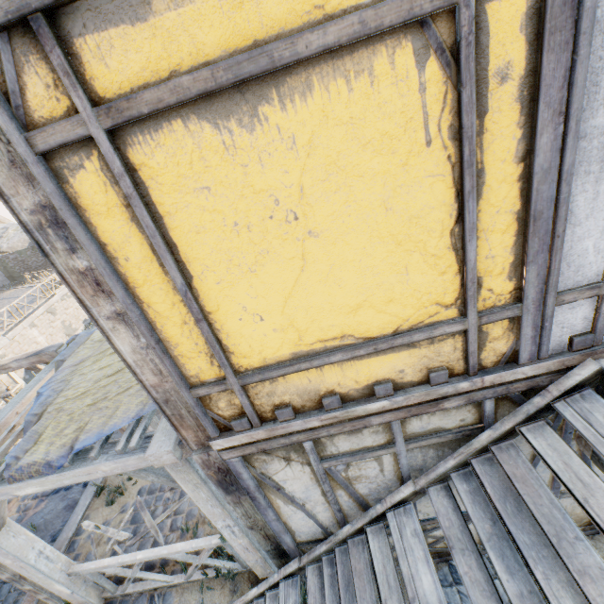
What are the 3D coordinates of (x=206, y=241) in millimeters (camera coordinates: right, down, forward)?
(-568, -361, 1791)

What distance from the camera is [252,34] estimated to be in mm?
1351

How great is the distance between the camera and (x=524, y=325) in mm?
2148

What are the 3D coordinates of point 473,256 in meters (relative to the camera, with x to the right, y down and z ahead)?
(1.06, -0.28, 1.88)

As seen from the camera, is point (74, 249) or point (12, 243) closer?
point (74, 249)

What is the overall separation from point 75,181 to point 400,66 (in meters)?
1.75

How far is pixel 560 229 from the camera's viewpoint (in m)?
1.82

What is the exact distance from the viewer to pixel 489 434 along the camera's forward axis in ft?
8.31

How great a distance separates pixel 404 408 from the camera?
2.44 metres

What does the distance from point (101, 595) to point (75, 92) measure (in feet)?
21.4

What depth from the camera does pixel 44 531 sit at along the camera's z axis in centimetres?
584

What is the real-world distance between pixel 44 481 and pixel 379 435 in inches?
129

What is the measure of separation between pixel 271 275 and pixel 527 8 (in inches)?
68.9

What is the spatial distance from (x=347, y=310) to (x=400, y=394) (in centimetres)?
90

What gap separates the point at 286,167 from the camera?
162 centimetres

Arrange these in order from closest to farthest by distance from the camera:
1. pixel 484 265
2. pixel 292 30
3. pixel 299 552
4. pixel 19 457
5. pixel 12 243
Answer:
pixel 292 30 → pixel 484 265 → pixel 19 457 → pixel 299 552 → pixel 12 243

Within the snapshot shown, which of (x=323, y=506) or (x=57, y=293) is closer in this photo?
(x=323, y=506)

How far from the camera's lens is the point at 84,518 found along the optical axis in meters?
5.83

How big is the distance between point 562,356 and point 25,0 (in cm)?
367

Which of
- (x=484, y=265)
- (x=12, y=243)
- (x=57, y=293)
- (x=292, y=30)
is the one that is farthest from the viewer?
(x=12, y=243)

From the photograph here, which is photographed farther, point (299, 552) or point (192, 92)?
point (299, 552)

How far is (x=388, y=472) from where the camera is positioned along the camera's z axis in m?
2.93

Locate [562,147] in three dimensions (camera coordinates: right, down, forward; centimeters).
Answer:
(139, -83, 162)
